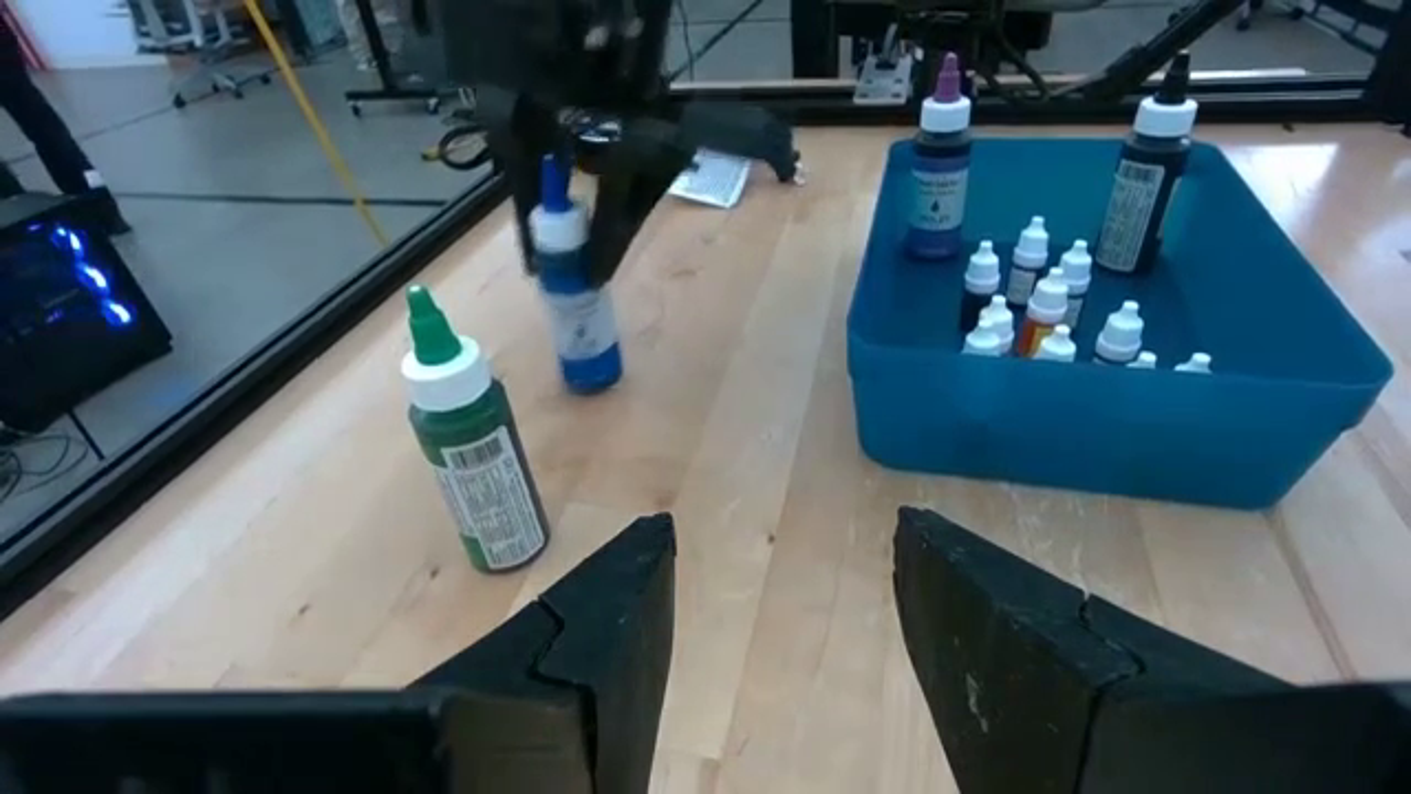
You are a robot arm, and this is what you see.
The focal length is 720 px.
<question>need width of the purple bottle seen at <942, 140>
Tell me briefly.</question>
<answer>Something like 3.2 centimeters.</answer>
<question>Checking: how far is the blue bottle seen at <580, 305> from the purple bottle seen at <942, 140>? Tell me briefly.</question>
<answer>approx 24.8 centimeters</answer>
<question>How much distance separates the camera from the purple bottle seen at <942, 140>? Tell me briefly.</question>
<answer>43.4 centimeters.</answer>
